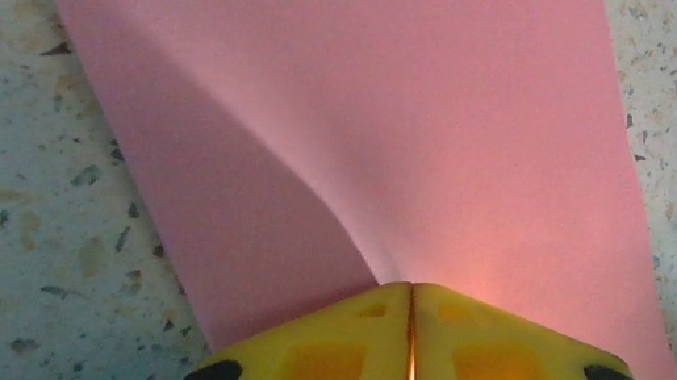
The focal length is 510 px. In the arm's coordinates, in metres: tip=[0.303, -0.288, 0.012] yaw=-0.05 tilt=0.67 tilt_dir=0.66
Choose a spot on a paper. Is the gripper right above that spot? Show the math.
Paper: pixel (377, 45)
Where the gripper would land: (405, 307)
Gap right in the image ~ -0.006 m
Gap up in the image ~ 0.048 m
Image right, in the arm's axes = (cos(yaw), sin(yaw)) = (cos(-0.05), sin(-0.05)) = (0.999, -0.050)
Image up, in the arm's axes = (-sin(yaw), cos(yaw)) = (0.050, 0.999)
Move = gap right * image right + gap up * image up = -0.006 * (0.999, -0.050) + 0.048 * (0.050, 0.999) = (-0.004, 0.048) m
Target = tip + move = (0.303, -0.288) + (-0.004, 0.048) = (0.299, -0.240) m
Distance to move = sqrt((-0.004)**2 + 0.048**2) = 0.048 m
Lined up (within 0.02 m)? 0.048 >= 0.02, so no
